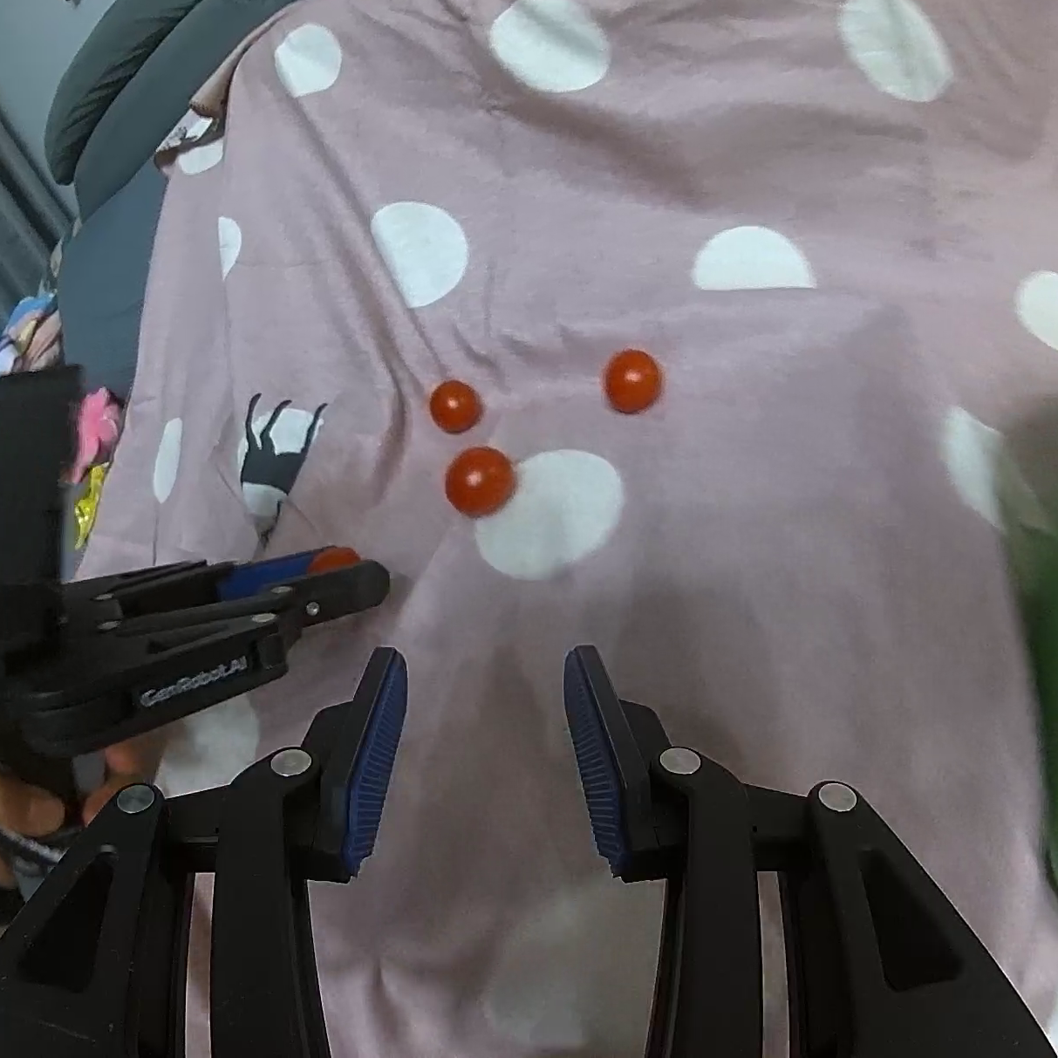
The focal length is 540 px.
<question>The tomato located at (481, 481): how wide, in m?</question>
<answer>0.031 meters</answer>
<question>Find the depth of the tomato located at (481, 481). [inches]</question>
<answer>I'd estimate 9.1 inches.</answer>
